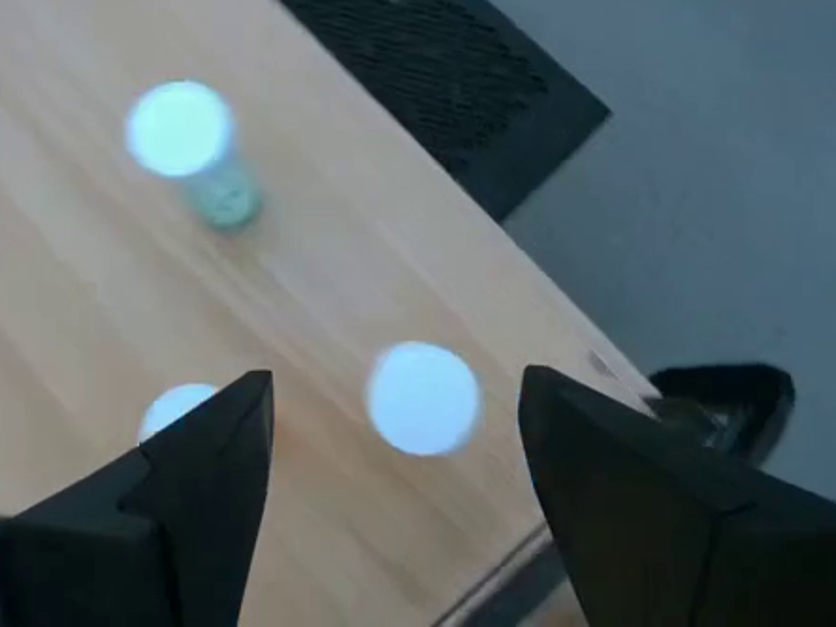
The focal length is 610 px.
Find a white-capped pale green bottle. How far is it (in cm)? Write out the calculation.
Pixel: (181, 144)
Edges: (174, 184), (233, 115)
Size in pixels = sqrt((233 - 174)^2 + (184 - 115)^2) = 91 px
Actual size ≈ 2.3 cm
Distance = focal length * actual size / size in pixels = 610 * 2.3 / 91 = 15.4 cm
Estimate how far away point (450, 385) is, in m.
0.154
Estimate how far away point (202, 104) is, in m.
0.157
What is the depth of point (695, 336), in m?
1.171
